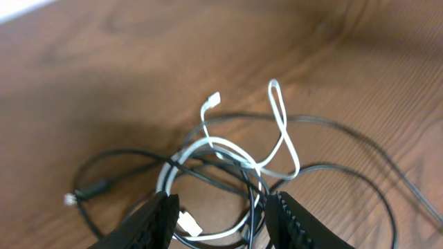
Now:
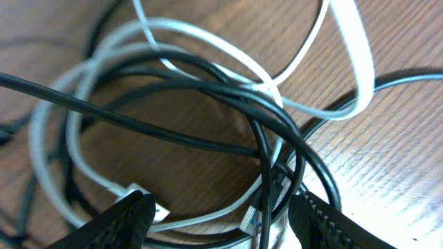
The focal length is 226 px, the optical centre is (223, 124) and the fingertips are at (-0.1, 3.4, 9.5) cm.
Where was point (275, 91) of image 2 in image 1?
[258, 169]
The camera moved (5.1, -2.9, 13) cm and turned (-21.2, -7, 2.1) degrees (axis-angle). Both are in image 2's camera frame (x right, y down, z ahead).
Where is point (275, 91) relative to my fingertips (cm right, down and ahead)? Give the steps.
Same point in image 1: (258, 169)
Lens distortion: small, but the parallax is too slight for a reliable depth
Depth by eye ≈ 12.4 cm
Right of the camera = (x - centre x) * depth / focal length = (275 - 223) * 12.4 / 226 = 2.9 cm
Down from the camera = (y - centre y) * depth / focal length = (91 - 124) * 12.4 / 226 = -1.8 cm
From the fingertips = (right, down, depth) - fingertips = (2.9, -1.8, 12.4) - (-0.1, 3.4, 9.5) = (3.0, -5.2, 2.9) cm
Between the fingers? no
